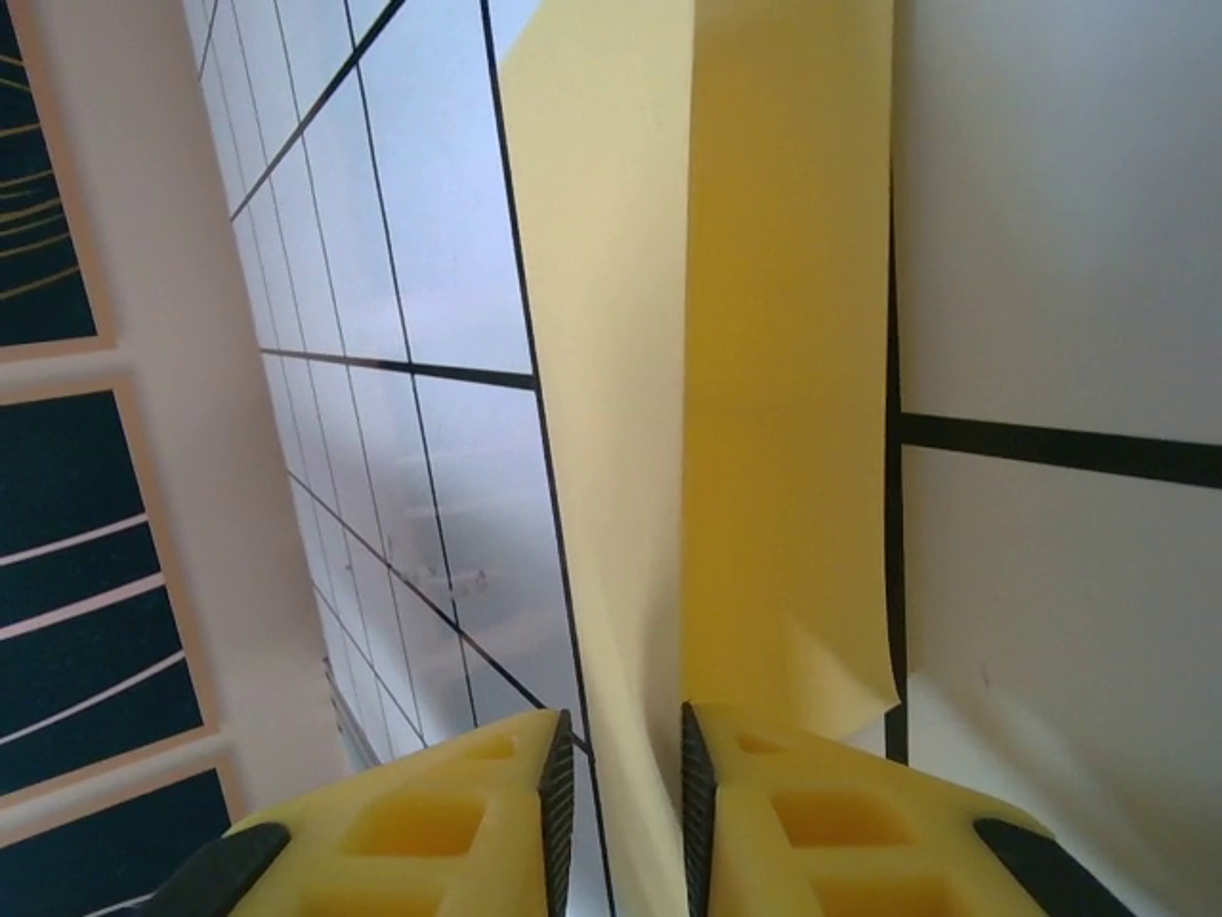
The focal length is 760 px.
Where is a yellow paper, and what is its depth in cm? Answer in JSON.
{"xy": [791, 86], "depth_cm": 8.3}
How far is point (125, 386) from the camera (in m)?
0.594
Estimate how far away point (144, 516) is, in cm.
61.4
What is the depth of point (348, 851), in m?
0.063
